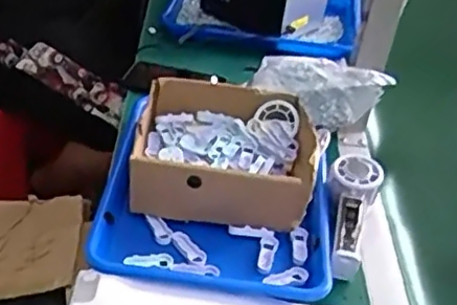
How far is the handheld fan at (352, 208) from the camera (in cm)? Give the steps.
Endpoints: (353, 153), (353, 278)
Real size ≈ 13.8 cm
Apparent size = 278 − 153 = 125 px
Focal length ≈ 670 px
Depth = focal length × real size / apparent size = 670 × 13.8 / 125 = 74.0 cm
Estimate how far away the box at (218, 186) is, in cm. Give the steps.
Endpoints: (130, 154), (319, 153)
Real size ≈ 22.6 cm
Apparent size = √((319 − 130)² + (154 − 153)²) = 189 px
Depth = focal length × real size / apparent size = 670 × 22.6 / 189 = 80.1 cm
